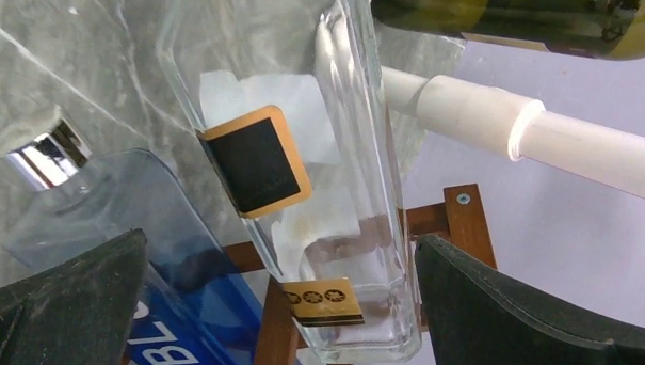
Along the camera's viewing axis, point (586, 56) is 11.1 in out.
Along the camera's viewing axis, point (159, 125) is 11.6 in out.
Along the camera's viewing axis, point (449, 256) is 4.7 in out.
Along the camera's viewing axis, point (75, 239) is 7.4 in out.
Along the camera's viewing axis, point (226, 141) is 6.2 in out.
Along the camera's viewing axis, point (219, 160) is 6.3 in out.
